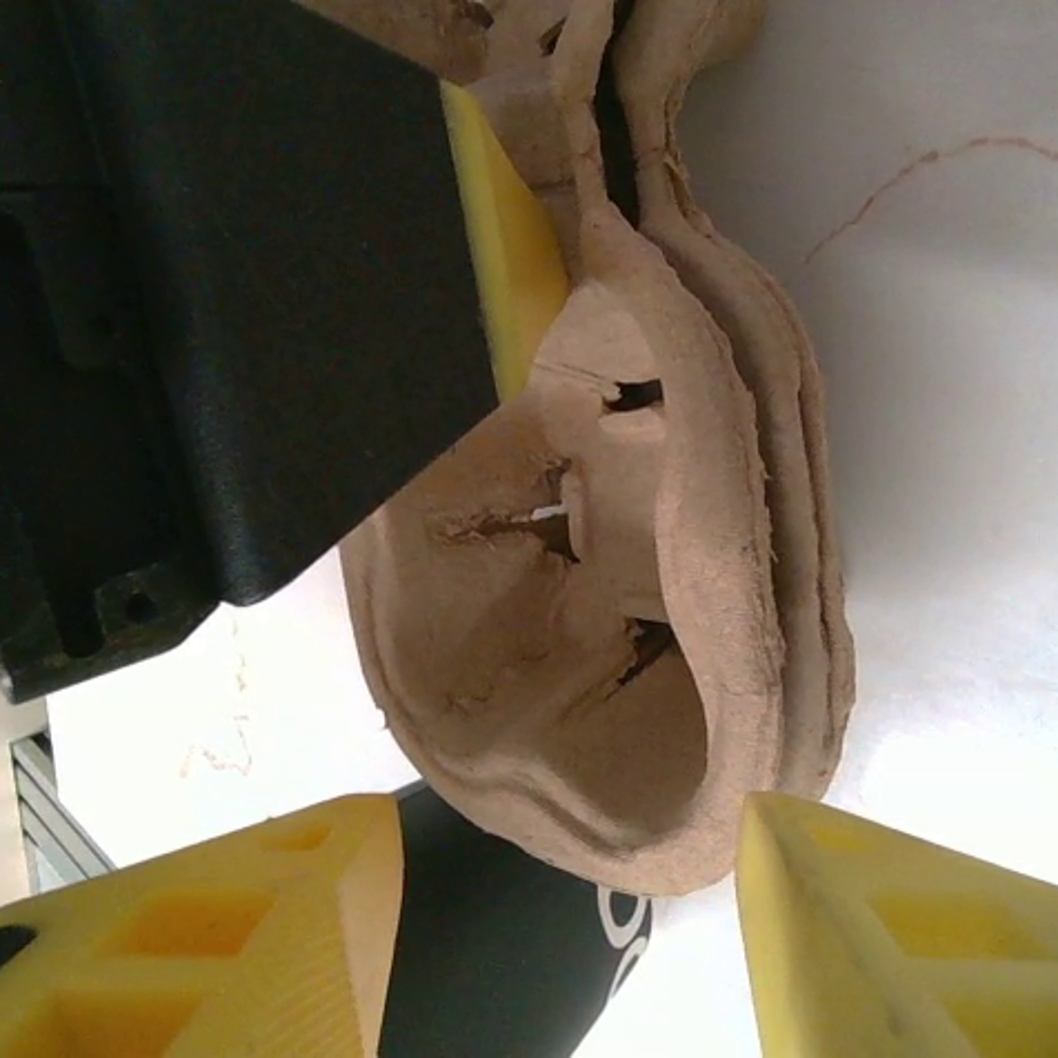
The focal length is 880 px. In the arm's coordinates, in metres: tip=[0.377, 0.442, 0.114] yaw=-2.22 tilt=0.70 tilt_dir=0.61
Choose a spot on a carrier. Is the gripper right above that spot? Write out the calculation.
Carrier: pixel (585, 636)
Where the gripper would land: (710, 731)
Gap right in the picture ≈ -0.053 m
Gap up in the picture ≈ -0.014 m (measured parallel to the ground, though from here the point appears above the landing spot)
Picture right, in the arm's axes = (cos(yaw), sin(yaw)) = (cos(-2.22), sin(-2.22)) = (-0.605, -0.797)
Picture up, in the arm's axes = (-sin(yaw), cos(yaw)) = (0.797, -0.605)
Move = gap right · picture right + gap up · picture up = -0.053 · (-0.605, -0.797) + (-0.014) · (0.797, -0.605) = (0.021, 0.051) m
Target = tip + move = (0.377, 0.442) + (0.021, 0.051) = (0.398, 0.493) m
Distance to move = √(0.021² + 0.051²) = 0.055 m
Lined up (within 0.02 m)? 0.055 ≥ 0.02, so no
